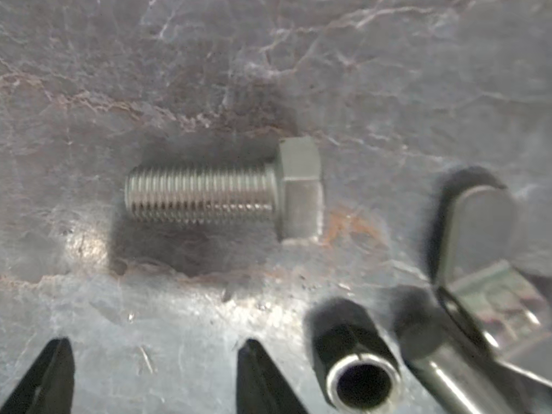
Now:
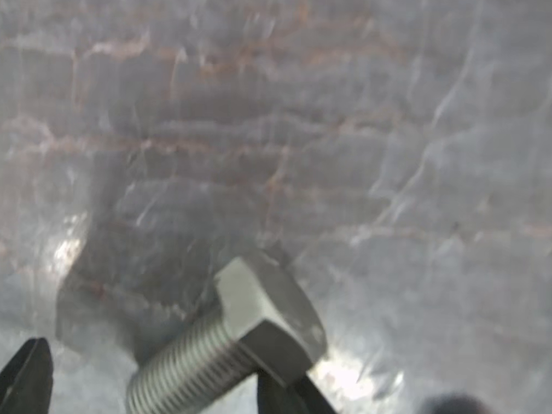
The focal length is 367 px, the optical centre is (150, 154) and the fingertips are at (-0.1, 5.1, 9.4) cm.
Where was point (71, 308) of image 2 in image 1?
[103, 133]
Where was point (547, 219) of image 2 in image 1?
out of view
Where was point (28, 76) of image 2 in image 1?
out of view
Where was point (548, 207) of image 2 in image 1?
out of view
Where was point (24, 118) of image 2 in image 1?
out of view
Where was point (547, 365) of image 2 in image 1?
[543, 125]
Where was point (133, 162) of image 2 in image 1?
out of view
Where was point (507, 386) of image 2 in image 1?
[509, 152]
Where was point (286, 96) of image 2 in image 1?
out of view
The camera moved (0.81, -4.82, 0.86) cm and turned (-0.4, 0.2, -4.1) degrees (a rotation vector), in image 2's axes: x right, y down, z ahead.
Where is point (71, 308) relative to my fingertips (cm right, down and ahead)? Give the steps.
Same point in image 1: (103, 133)
Lens distortion: small
Without the rotation = (103, 133) rotated by (0.4, -0.2, 4.1) degrees = (103, 127)
Parallax in y = 127 - 308 = -181 px
Pixels from centre = 127 - 154 = -27 px
Depth = (focal length × move down - pixels from centre × move ahead) / parallax = (367 × (-4.82) - (-27) × 0.86) / (-181) = (-1768.94 - (-23.22)) / (-181) = -1745.72 / (-181) = 9.6 cm
Right of the camera ≈ -2.1 cm
Down from the camera ≈ 3.8 cm
Offset = (right, down, depth) - fingertips = (-2.1, 3.8, 9.6) - (-0.1, 5.1, 9.4) = (-2.0, -1.3, 0.2) cm
Between the fingers? maybe
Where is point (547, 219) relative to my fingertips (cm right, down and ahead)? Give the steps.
Same point in image 1: out of view, so can't triangulate
Depth by eye ≈ 8.2 cm
Right of the camera = (x - centre x) × depth / focal length = (547 - 150) × 8.2 / 367 = 8.9 cm
Down from the camera = (y - centre y) × depth / focal length = (219 - 154) × 8.2 / 367 = 1.5 cm
Offset = (right, down, depth) - fingertips = (8.9, 1.5, 8.2) - (-0.1, 5.1, 9.4) = (9.0, -3.6, -1.2) cm
Between the fingers? no
